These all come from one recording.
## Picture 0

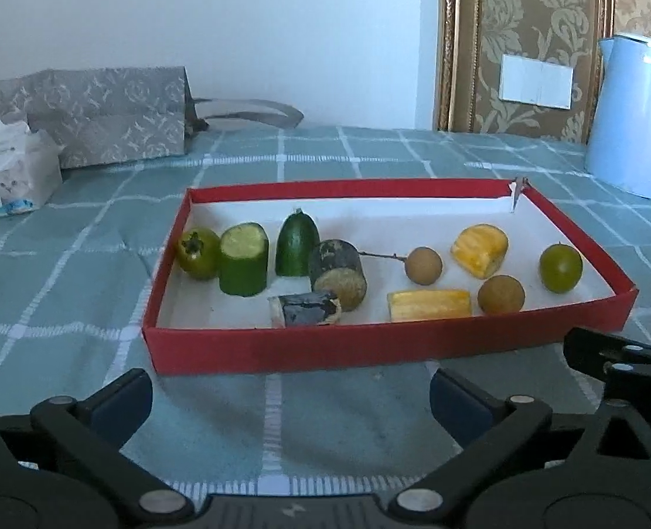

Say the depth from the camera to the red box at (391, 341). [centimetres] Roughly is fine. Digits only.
22
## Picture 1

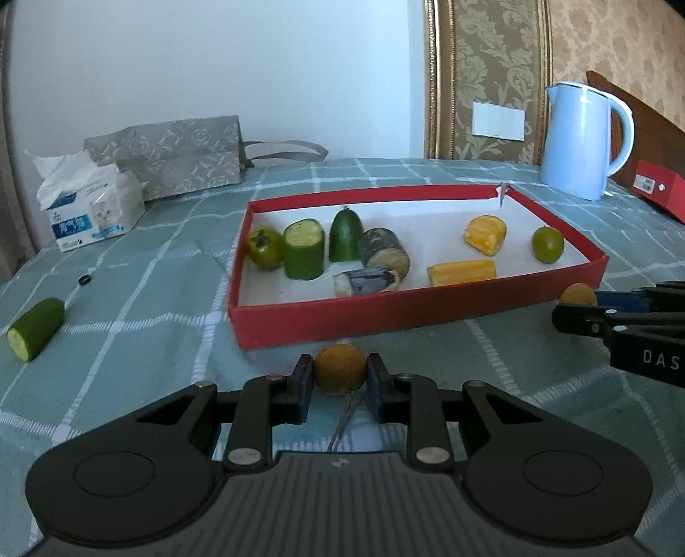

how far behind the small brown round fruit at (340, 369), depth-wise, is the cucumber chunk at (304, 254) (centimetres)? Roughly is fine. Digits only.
10
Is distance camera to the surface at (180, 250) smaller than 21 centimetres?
nope
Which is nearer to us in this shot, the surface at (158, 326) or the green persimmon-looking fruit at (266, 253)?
surface at (158, 326)
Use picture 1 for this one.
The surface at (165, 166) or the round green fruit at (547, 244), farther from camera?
surface at (165, 166)
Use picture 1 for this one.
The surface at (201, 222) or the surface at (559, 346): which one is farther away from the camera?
surface at (201, 222)
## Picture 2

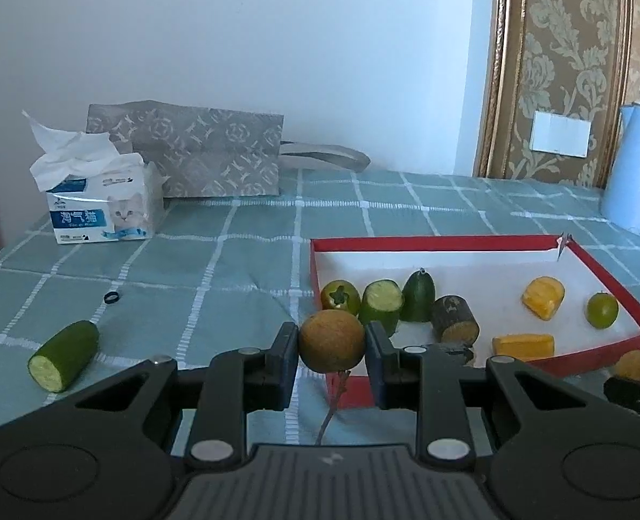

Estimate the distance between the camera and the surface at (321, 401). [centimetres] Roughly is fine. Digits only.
27
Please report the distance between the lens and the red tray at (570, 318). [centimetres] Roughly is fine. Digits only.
35
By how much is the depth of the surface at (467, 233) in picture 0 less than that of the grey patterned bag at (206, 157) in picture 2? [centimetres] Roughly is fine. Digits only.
21
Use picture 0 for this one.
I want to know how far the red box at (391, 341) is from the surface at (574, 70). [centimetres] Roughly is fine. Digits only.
83
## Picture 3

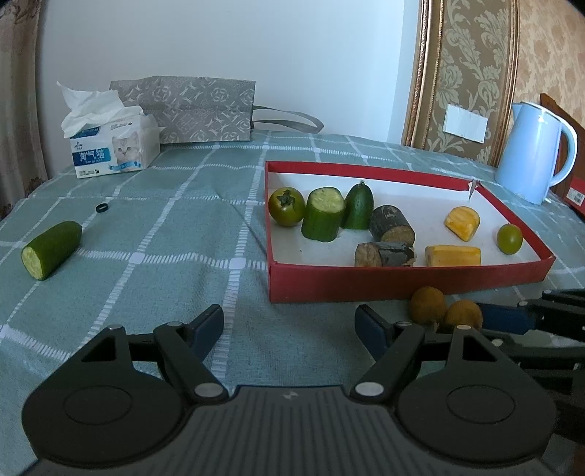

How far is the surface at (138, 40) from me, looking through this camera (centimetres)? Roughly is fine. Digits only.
55
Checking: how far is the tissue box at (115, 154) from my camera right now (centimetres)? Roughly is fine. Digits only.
33
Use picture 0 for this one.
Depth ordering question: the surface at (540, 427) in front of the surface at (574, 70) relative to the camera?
yep
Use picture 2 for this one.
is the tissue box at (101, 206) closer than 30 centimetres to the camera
nope
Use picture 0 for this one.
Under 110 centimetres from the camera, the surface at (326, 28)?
yep
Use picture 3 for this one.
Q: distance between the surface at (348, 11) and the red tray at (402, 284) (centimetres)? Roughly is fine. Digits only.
79
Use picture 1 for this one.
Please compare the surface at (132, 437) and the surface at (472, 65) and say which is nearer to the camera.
surface at (132, 437)
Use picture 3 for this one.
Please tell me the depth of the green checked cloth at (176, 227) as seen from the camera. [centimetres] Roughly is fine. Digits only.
25
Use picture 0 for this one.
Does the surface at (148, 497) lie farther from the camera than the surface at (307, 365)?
nope
